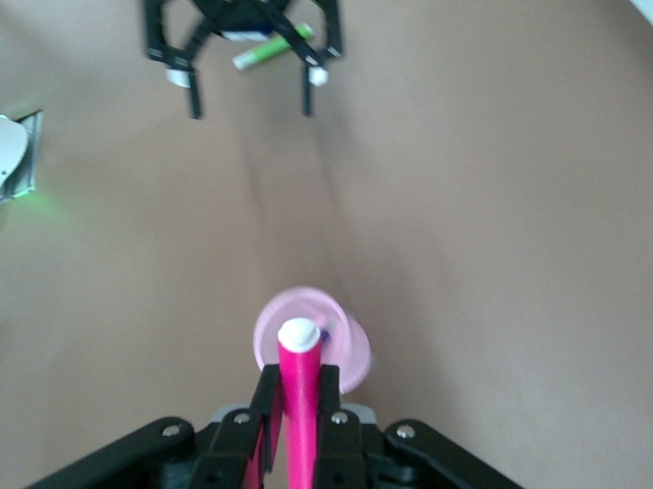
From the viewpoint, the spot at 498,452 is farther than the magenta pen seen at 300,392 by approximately 21 cm.
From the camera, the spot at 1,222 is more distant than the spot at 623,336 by 32 cm.
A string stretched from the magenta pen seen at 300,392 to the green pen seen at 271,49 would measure 59 cm.
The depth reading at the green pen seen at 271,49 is 60 cm.
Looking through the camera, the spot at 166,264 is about 53 cm away.
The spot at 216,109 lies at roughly 60 cm from the camera.
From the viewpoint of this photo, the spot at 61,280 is 58 cm away.
